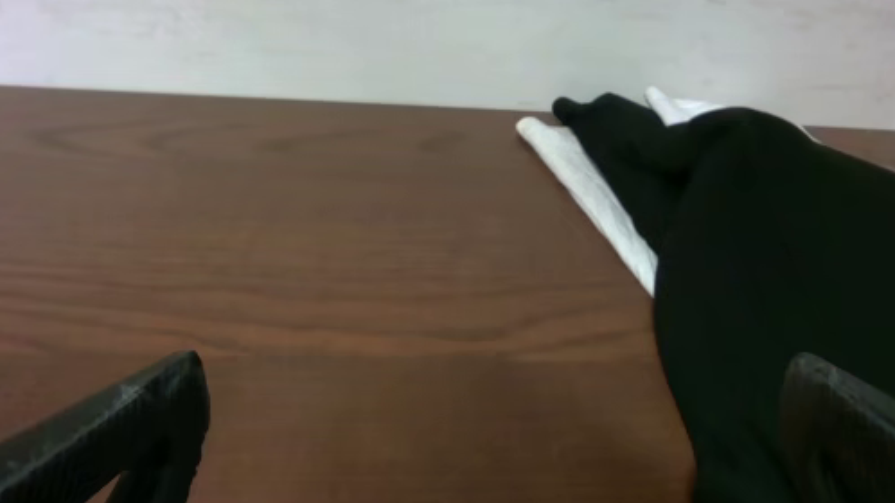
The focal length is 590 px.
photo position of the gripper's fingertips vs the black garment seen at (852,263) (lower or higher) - Lower.
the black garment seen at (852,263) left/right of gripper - Right.
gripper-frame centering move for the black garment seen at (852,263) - Right by 0.230 metres; down by 0.127 metres.
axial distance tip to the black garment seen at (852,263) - 0.247 metres.
